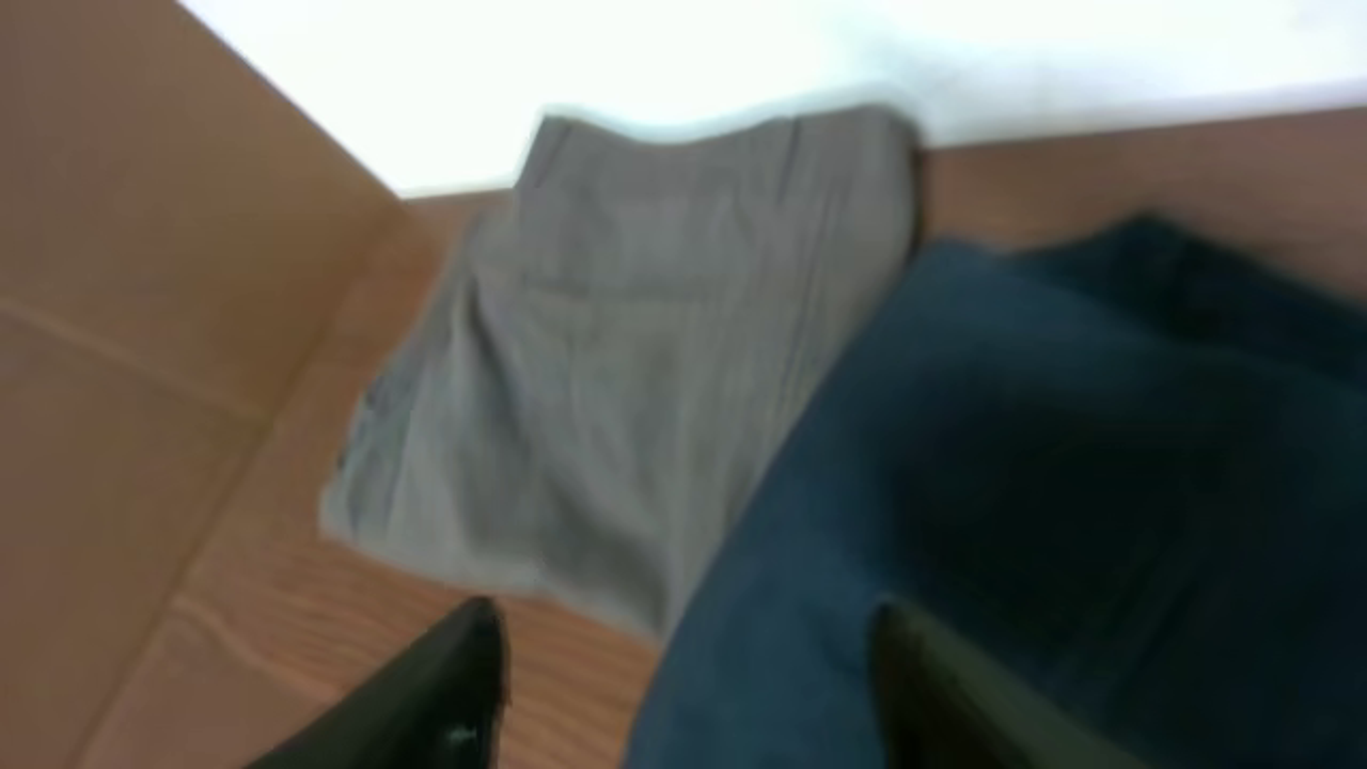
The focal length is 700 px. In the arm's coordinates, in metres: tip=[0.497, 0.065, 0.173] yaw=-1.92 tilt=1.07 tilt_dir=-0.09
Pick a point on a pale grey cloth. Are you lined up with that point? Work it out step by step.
Pale grey cloth: pixel (582, 406)
Spot straight below the gripper: (889, 735)
Error right in the picture: about -0.128 m
Error up in the picture: about 0.150 m
Picture right, in the arm's axes = (cos(yaw), sin(yaw)) = (cos(-1.92), sin(-1.92)) = (-0.342, -0.940)
Picture up, in the arm's axes = (-sin(yaw), cos(yaw)) = (0.940, -0.342)
Move = error right * picture right + error up * picture up = -0.128 * (-0.342, -0.940) + 0.150 * (0.940, -0.342) = (0.185, 0.069) m
Goal = tip + move = (0.497, 0.065) + (0.185, 0.069) = (0.682, 0.134) m
Length of the move = sqrt(0.185^2 + 0.069^2) = 0.197 m
Lined up (within 0.02 m)? 0.197 >= 0.02, so no
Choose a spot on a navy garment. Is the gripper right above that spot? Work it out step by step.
Navy garment: pixel (1071, 468)
Spot straight below the gripper: (889, 735)
Error right in the picture: about 0.071 m
Error up in the picture: about 0.077 m
Picture right, in the arm's axes = (cos(yaw), sin(yaw)) = (cos(-1.92), sin(-1.92)) = (-0.342, -0.940)
Picture up, in the arm's axes = (-sin(yaw), cos(yaw)) = (0.940, -0.342)
Move = error right * picture right + error up * picture up = 0.071 * (-0.342, -0.940) + 0.077 * (0.940, -0.342) = (0.048, -0.093) m
Goal = tip + move = (0.497, 0.065) + (0.048, -0.093) = (0.545, -0.028) m
Length of the move = sqrt(0.048^2 + (-0.093)^2) = 0.105 m
Lined up (within 0.02 m)? 0.105 >= 0.02, so no
